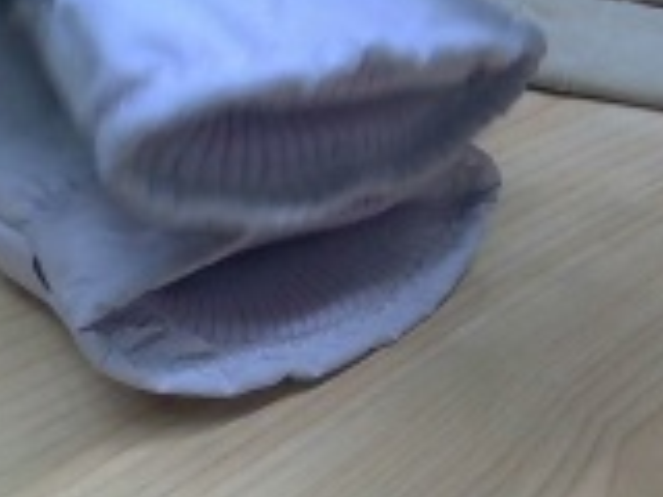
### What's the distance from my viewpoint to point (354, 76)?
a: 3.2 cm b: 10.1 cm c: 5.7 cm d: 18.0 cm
d

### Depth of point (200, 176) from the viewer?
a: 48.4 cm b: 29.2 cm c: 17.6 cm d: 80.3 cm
c

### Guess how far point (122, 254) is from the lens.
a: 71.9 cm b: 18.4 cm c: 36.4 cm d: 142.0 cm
b

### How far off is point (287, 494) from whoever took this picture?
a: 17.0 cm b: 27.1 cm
a

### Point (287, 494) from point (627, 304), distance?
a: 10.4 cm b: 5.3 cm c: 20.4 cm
a

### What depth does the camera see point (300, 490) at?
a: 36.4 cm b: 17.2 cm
b

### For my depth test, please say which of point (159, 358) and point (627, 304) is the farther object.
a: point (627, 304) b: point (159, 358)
a

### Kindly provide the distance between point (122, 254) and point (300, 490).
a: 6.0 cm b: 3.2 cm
a

